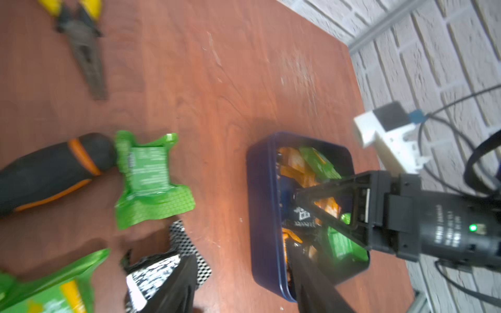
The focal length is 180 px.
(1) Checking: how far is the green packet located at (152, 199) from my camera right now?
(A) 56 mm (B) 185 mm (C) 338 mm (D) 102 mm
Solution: (B) 185 mm
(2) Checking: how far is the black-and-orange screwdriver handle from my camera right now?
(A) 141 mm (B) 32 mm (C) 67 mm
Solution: (A) 141 mm
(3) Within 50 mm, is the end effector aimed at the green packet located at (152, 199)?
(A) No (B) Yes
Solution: (A) No
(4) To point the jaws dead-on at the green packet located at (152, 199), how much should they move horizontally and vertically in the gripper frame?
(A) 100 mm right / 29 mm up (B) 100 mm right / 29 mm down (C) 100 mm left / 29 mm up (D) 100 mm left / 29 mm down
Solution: (D) 100 mm left / 29 mm down
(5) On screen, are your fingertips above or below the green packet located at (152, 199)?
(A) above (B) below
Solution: (B) below
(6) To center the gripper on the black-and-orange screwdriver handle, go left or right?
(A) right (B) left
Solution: (B) left
